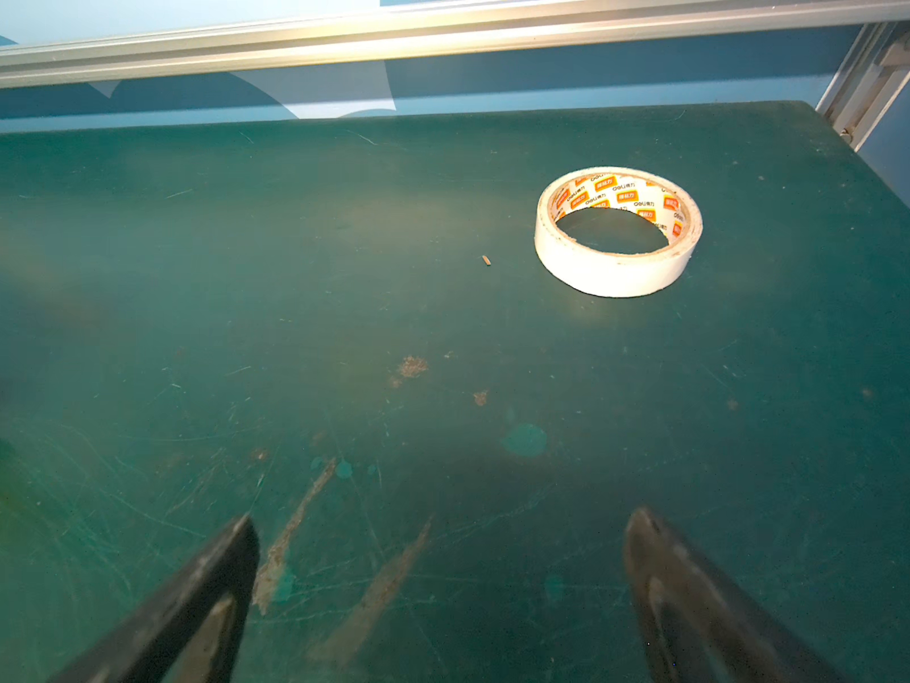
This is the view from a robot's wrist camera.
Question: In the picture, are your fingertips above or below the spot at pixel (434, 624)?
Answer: above

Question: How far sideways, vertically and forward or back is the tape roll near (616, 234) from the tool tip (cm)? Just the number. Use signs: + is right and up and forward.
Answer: (13, 2, 19)

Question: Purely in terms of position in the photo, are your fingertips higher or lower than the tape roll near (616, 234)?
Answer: lower

